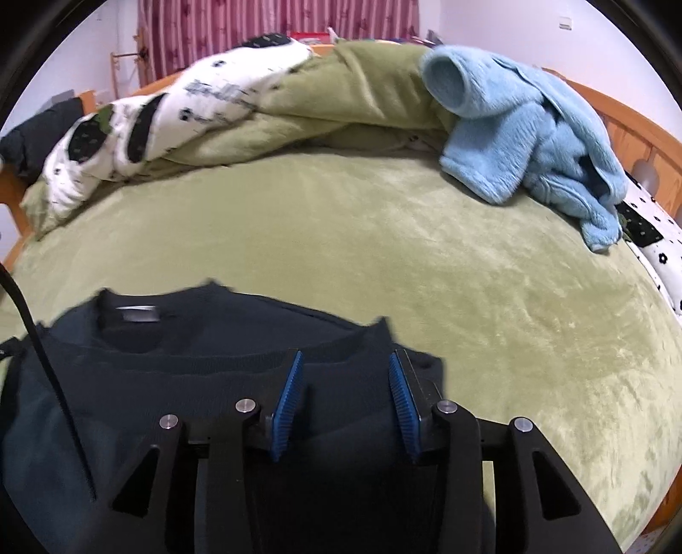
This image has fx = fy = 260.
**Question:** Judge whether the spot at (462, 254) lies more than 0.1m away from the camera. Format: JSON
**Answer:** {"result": true}

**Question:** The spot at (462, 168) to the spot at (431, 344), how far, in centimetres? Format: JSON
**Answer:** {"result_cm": 29.6}

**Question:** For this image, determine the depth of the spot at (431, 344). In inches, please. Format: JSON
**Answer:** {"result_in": 7.5}

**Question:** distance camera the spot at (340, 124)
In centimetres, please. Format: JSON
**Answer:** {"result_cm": 41.3}

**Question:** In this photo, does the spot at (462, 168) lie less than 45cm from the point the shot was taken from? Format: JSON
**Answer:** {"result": true}

